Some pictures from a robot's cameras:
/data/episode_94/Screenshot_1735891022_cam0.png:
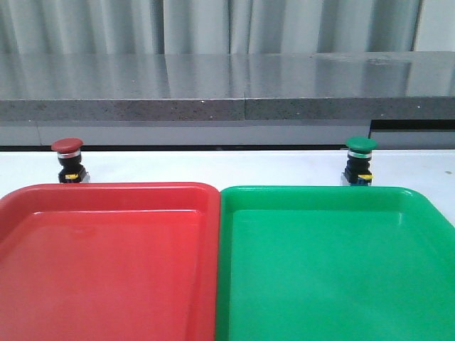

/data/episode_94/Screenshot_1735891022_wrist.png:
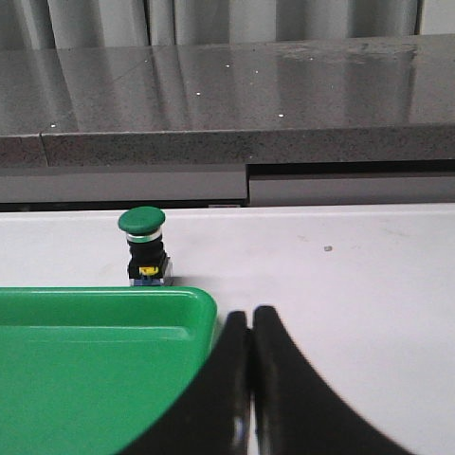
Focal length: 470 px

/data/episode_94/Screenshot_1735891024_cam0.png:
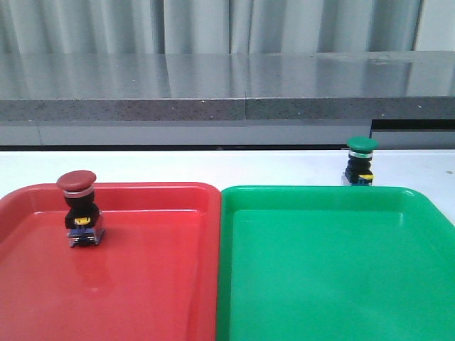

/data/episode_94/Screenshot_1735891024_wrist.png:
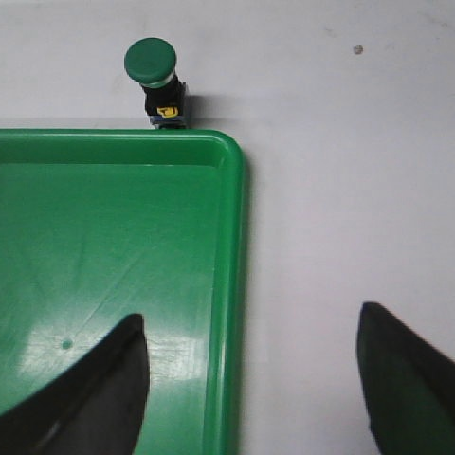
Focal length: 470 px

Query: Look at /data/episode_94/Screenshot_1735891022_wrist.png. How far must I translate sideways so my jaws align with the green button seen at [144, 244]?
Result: 9 cm to the left
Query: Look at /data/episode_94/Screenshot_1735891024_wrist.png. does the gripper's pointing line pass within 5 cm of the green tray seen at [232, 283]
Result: Nope
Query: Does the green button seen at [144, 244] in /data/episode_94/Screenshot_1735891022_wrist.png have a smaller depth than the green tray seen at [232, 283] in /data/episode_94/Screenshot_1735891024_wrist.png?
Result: Nope
